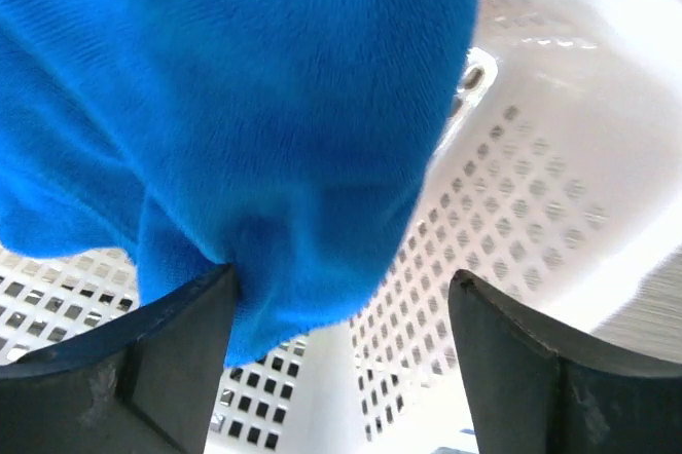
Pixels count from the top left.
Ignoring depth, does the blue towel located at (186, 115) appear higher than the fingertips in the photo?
yes
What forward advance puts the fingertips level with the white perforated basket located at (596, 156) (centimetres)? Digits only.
2.5
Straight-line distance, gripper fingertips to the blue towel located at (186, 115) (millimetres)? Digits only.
71
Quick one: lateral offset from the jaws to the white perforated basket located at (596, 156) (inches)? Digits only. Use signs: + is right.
+3.2
